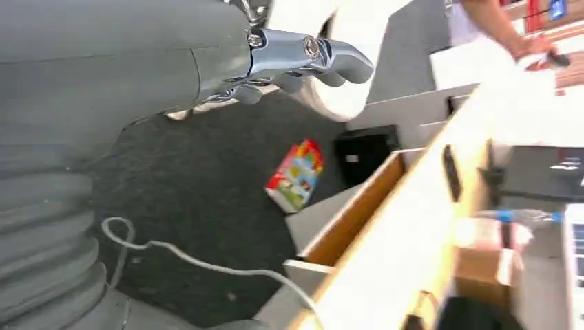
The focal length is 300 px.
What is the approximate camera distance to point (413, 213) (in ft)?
2.090

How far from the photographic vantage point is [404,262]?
0.581m

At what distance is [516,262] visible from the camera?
890 mm

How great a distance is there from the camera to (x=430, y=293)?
680mm

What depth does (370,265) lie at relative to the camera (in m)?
0.463

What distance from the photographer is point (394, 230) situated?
0.546m

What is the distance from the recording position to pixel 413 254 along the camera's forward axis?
24.78 inches
